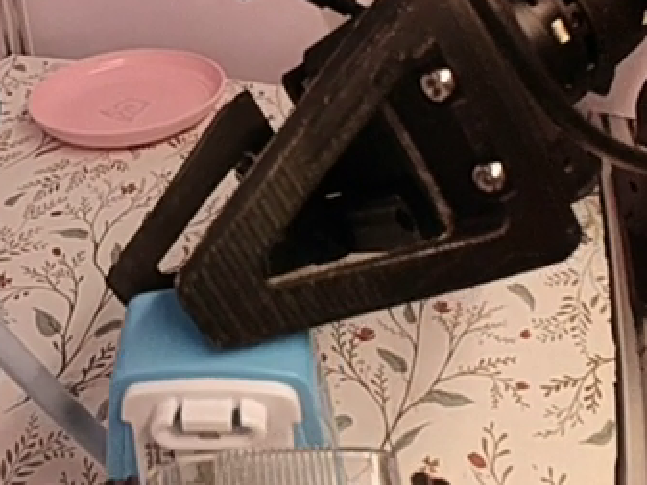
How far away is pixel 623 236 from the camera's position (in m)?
0.475

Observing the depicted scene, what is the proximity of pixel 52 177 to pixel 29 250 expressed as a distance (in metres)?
0.101

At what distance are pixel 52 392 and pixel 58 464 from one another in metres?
0.101

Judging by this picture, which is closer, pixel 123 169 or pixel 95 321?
pixel 95 321

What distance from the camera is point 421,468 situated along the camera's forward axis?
0.322 m

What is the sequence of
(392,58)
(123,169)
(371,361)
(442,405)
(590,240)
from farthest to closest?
(123,169)
(590,240)
(371,361)
(442,405)
(392,58)

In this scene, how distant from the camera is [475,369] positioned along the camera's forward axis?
378 mm

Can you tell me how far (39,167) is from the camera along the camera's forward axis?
1.773 feet

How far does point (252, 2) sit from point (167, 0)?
0.108 metres

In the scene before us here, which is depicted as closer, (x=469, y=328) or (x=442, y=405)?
(x=442, y=405)

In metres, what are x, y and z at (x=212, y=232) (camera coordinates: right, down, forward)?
(-0.020, -0.002, 0.115)

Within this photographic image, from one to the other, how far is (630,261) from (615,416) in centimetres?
14.4

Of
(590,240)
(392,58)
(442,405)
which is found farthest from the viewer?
(590,240)

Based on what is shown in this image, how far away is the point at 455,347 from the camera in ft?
1.285

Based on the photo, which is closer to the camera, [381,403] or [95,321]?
[381,403]

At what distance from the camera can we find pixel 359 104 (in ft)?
0.380

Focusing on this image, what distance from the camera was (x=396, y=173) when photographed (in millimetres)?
138

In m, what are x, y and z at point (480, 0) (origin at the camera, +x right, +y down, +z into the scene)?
(0.030, -0.045, 0.115)

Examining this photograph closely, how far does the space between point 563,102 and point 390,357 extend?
28.1 cm

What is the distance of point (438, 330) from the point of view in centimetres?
40.3

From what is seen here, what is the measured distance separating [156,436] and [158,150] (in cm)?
48.0

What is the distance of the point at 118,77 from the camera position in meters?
0.663

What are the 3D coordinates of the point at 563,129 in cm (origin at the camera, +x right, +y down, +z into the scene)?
(4.8, -2.2, 12.3)
